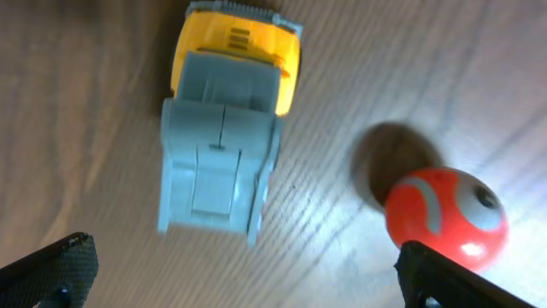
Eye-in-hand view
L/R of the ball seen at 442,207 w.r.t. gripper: Right
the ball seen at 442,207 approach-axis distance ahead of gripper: 2.4 in
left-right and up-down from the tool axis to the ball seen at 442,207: Right by 3.9 in, down by 0.9 in
